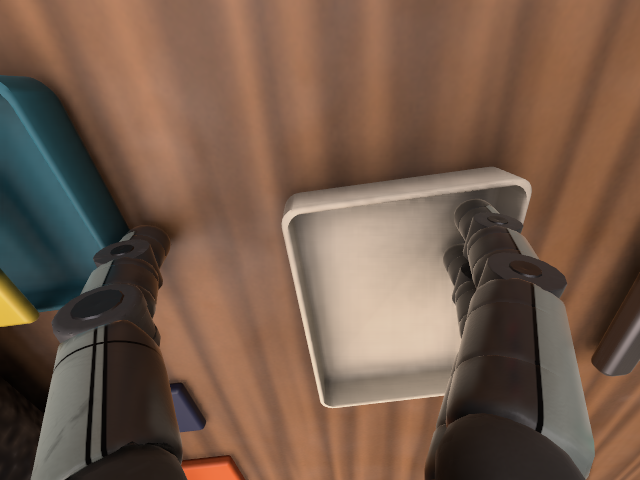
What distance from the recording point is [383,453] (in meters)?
0.25

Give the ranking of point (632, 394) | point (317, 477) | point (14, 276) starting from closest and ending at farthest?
1. point (14, 276)
2. point (632, 394)
3. point (317, 477)

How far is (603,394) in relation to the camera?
21.7cm

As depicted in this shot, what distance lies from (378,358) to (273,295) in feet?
0.28

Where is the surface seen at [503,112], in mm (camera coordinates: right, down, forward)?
(76, -53, 110)

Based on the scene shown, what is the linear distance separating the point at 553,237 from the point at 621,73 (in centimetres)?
7.4

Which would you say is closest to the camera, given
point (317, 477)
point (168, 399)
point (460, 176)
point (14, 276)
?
point (168, 399)

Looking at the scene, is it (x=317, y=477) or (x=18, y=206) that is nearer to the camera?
(x=18, y=206)

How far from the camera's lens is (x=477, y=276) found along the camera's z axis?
8.2 cm

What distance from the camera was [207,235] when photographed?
132 millimetres

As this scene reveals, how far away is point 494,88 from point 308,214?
91mm

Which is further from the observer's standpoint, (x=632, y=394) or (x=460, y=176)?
(x=632, y=394)

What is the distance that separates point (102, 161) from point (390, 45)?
0.12 m

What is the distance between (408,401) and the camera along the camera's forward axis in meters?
0.21

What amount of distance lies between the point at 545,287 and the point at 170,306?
0.551 ft

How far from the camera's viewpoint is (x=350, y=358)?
17.8 cm

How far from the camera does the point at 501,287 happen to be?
6.4 cm

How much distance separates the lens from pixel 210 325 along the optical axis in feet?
0.53

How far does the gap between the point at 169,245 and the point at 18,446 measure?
15.8cm

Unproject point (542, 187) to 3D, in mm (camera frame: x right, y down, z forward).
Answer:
(106, -25, 127)

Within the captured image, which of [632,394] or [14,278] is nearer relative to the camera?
[14,278]

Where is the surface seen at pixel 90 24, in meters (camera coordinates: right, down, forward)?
(-0.078, -0.074, 0.091)

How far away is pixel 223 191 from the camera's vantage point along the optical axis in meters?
0.12
